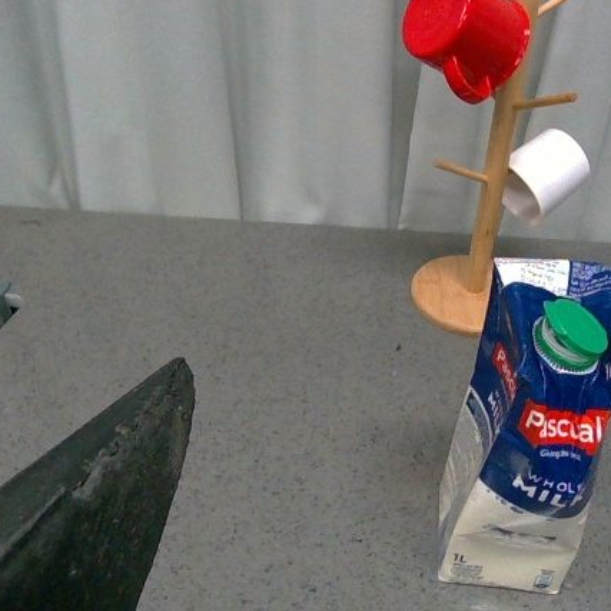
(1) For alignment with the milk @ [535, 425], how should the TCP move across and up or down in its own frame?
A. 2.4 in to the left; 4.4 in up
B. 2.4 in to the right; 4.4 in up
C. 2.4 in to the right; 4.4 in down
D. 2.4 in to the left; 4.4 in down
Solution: C
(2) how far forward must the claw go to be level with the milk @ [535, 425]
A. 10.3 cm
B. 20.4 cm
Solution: A
